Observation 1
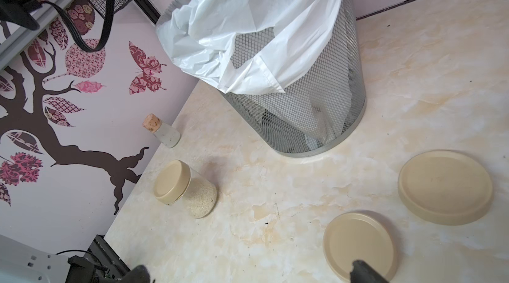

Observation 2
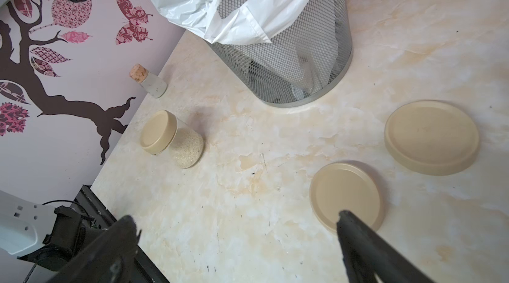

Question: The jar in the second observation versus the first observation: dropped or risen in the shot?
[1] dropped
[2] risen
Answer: 2

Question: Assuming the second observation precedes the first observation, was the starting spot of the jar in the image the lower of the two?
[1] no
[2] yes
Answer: 1

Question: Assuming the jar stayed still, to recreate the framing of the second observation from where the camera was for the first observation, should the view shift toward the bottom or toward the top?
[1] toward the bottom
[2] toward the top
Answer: 1

